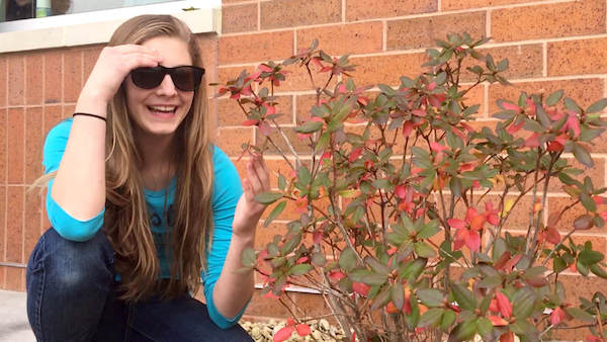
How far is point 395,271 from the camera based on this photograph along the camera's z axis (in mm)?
1260

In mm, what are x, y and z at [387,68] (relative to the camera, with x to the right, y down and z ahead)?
(352, -428, 2992)

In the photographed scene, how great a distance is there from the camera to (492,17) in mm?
2824

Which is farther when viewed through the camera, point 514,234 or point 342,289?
point 514,234

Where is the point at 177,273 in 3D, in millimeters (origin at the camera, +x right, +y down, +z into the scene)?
(-404, 330, 2303)

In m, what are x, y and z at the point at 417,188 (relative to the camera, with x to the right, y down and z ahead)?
(0.22, 0.03, 1.41)

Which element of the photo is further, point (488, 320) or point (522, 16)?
point (522, 16)

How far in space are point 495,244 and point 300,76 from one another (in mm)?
2011

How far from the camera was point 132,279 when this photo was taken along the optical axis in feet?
7.11

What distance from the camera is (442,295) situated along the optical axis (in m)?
1.20

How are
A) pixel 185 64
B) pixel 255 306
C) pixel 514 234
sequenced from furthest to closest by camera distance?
pixel 255 306
pixel 514 234
pixel 185 64

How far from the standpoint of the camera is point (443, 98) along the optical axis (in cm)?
155

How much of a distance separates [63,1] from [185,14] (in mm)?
1165

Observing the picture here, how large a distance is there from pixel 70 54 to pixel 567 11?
8.26 feet

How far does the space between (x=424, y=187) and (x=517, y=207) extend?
1556 millimetres

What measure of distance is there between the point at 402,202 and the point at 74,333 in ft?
3.34

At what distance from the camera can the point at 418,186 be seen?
1409mm

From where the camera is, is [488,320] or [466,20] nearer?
[488,320]

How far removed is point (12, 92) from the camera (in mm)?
4066

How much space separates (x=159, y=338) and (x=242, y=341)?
0.84 feet

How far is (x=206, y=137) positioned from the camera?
2.26 metres

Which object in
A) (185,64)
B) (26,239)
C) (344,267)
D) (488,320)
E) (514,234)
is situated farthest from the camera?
(26,239)

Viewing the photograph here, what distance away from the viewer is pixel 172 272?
2250 mm
